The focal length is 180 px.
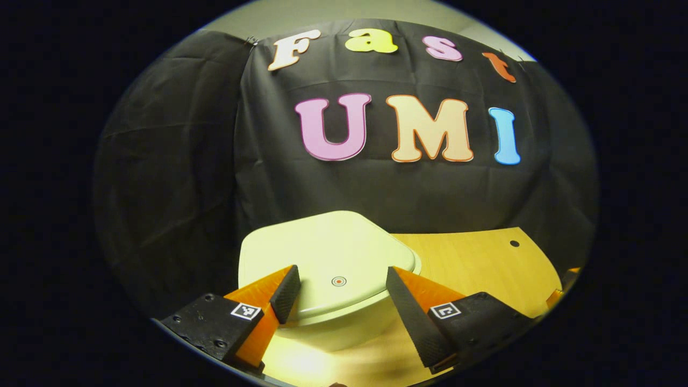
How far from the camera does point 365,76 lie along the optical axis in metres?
0.474

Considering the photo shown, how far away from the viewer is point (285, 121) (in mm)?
578

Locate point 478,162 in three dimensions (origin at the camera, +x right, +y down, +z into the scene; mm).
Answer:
(505, -143, 477)

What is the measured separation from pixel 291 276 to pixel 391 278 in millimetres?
83

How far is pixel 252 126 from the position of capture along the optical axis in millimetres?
615

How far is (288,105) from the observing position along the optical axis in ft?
1.817

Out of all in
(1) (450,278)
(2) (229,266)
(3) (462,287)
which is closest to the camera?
(3) (462,287)

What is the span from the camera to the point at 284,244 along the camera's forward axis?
0.192 m

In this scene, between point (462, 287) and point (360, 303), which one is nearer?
point (360, 303)

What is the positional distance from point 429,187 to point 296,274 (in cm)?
56.7

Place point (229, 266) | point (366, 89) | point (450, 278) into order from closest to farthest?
point (450, 278) < point (366, 89) < point (229, 266)

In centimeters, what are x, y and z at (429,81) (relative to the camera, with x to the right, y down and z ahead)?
(31.7, -48.2, 43.2)

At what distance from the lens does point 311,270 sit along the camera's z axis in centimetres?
15.2

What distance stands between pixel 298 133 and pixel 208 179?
410 millimetres

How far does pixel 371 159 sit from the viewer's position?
576 millimetres

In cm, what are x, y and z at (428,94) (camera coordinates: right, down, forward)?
(30.1, -41.0, 45.1)

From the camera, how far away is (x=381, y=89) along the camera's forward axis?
1.575ft

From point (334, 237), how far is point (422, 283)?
12.5cm

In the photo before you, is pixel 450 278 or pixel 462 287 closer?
pixel 462 287

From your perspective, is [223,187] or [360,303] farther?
[223,187]

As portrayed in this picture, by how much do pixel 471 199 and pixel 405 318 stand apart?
2.144 ft

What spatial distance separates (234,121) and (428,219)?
0.970m

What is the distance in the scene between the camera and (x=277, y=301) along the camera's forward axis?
0.081 meters
